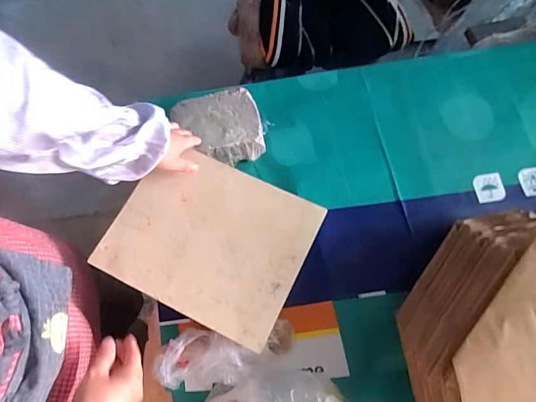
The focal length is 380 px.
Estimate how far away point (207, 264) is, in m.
0.564
